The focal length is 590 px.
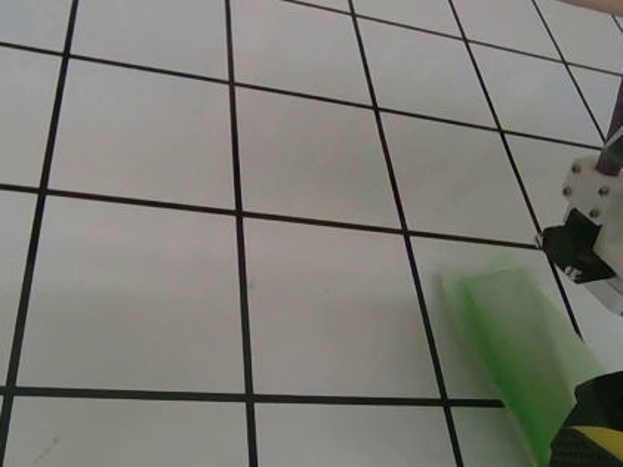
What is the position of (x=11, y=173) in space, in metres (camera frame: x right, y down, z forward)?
(-0.147, -0.030, 0.275)

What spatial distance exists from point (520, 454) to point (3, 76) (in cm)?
33.2

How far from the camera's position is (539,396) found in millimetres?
307

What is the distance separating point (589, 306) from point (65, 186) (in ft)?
1.012

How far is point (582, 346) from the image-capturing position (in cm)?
34.2

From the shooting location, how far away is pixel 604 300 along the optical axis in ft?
0.706

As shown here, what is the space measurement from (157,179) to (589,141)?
1.113 ft

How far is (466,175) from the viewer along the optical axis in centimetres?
39.4

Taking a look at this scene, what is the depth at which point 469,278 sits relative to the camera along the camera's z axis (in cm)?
34.4

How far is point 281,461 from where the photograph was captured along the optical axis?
247mm

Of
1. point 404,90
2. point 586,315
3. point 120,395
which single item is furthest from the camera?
point 404,90

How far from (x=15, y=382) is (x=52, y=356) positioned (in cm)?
1.7

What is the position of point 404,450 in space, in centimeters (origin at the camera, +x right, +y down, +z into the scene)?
(4.2, 9.9, 27.0)

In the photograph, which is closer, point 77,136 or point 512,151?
point 77,136

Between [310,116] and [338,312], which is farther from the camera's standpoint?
[310,116]

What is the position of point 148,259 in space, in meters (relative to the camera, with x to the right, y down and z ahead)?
(-0.078, 0.012, 0.277)

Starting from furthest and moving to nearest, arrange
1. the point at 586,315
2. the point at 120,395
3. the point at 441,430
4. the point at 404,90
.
1. the point at 404,90
2. the point at 586,315
3. the point at 441,430
4. the point at 120,395

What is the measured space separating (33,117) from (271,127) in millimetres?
135

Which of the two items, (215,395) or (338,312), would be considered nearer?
(215,395)

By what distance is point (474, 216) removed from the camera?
14.73 inches

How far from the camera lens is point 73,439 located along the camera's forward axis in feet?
0.724

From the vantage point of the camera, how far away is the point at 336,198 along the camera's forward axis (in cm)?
34.2

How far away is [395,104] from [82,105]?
0.209 m
